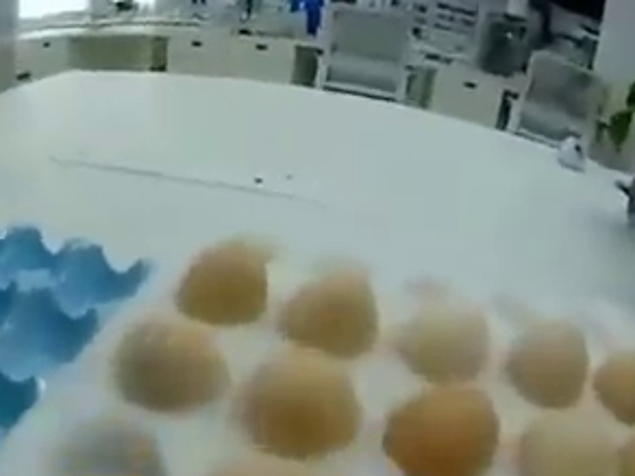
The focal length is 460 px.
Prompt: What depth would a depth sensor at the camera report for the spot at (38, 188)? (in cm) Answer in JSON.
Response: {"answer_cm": 36.6}

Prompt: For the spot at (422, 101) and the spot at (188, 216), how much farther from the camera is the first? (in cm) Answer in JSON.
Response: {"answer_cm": 219.0}

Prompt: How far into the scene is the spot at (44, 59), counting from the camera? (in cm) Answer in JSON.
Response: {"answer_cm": 264.1}

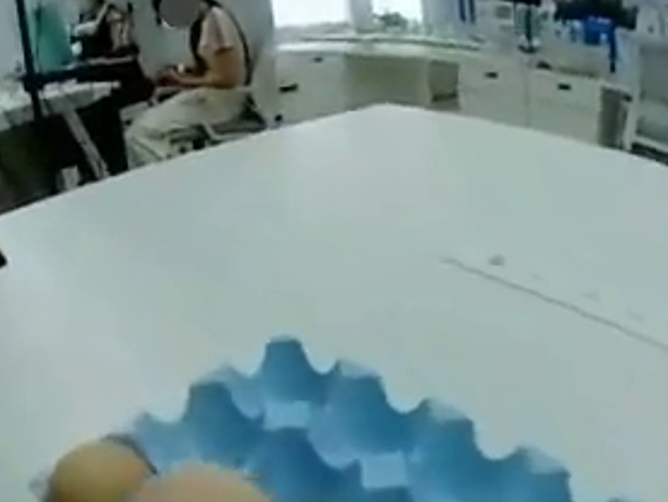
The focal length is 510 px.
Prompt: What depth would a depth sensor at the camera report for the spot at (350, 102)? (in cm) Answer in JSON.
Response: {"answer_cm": 310.7}

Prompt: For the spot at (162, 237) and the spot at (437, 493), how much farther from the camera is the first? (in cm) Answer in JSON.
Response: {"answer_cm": 27.1}

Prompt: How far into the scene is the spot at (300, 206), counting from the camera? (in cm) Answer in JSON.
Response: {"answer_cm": 51.7}

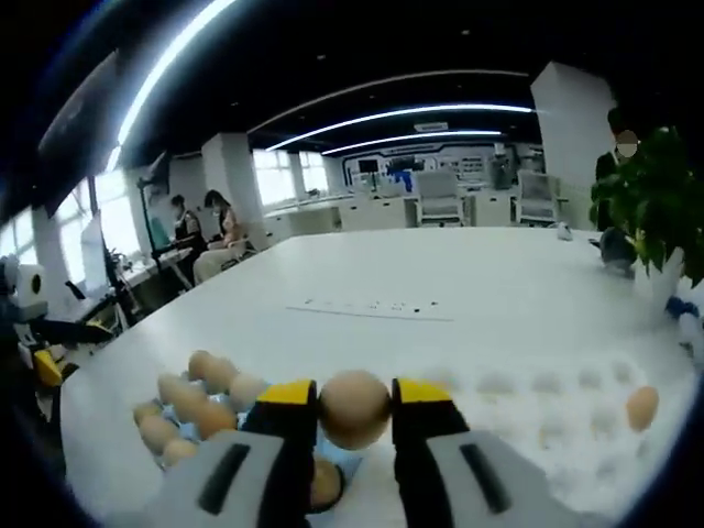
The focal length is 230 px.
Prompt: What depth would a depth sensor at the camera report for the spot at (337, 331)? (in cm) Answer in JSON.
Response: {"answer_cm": 32.9}

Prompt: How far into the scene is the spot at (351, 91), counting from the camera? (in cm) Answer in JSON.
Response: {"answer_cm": 303.6}

